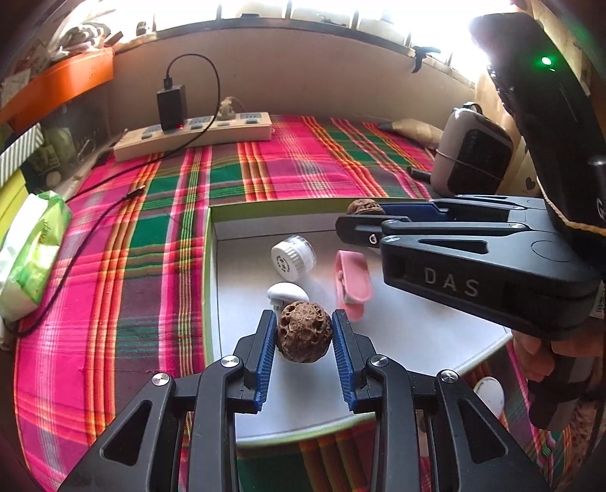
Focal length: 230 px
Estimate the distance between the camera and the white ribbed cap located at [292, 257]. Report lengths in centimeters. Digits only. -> 14.2
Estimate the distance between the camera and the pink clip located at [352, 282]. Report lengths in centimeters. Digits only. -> 13.9
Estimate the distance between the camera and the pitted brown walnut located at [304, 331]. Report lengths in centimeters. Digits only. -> 10.1
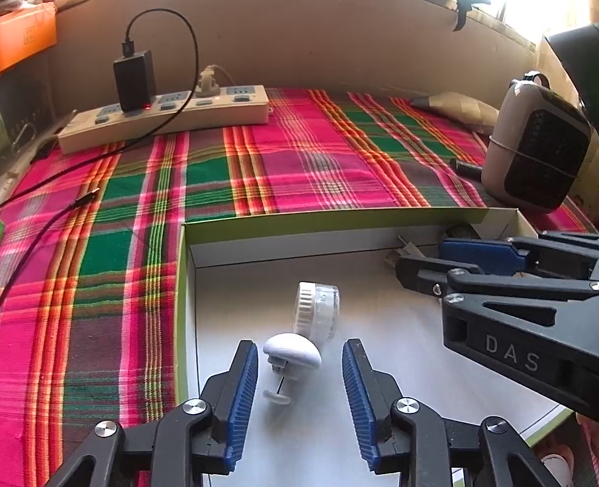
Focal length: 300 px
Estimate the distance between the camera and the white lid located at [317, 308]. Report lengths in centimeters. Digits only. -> 13.1
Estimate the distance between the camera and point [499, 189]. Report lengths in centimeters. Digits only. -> 25.2
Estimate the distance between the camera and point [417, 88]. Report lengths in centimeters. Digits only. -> 47.0
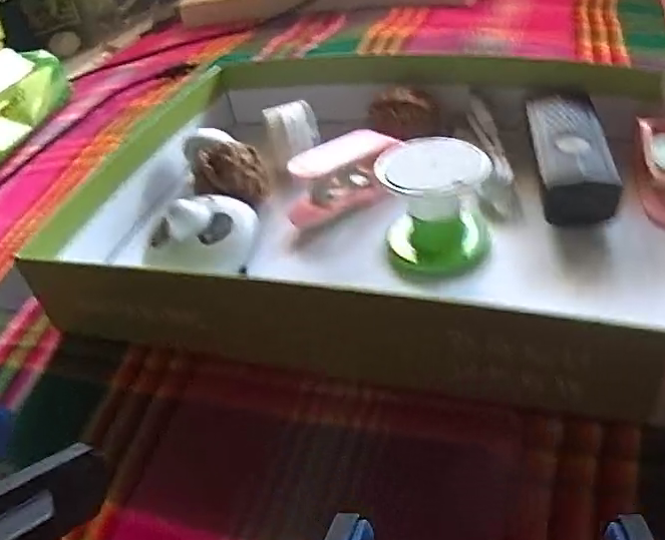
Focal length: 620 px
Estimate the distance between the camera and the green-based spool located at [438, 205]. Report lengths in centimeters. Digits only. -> 18.1
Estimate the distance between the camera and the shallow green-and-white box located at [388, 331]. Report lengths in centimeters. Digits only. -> 14.2
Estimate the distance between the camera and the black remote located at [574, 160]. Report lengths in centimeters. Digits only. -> 18.9
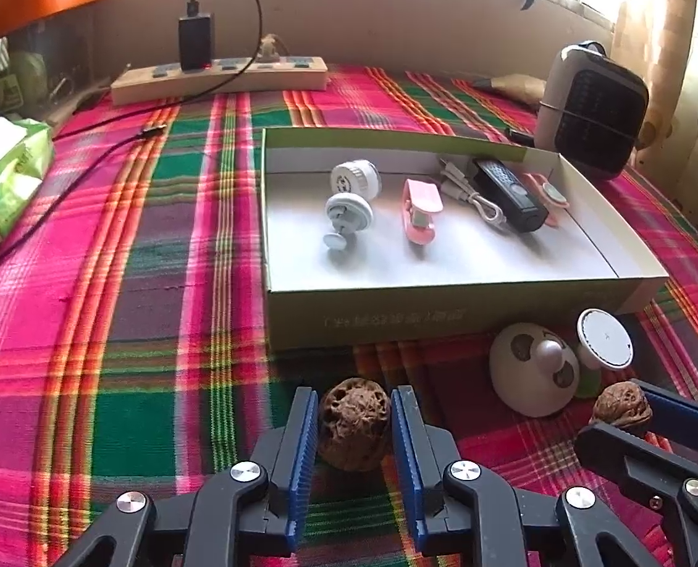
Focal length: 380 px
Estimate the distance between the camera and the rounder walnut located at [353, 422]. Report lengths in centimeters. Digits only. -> 10.0
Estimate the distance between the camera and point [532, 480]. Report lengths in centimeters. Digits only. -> 12.6
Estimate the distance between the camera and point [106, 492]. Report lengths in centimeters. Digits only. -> 10.3
